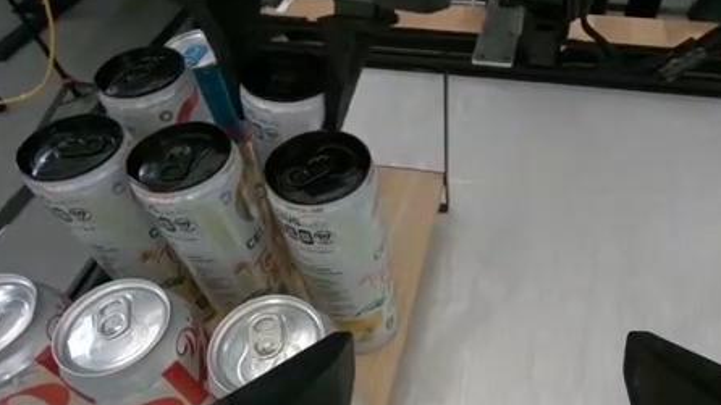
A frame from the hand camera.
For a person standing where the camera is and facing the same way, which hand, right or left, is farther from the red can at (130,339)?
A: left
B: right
B
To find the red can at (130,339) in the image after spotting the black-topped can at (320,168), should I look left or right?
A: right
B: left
B
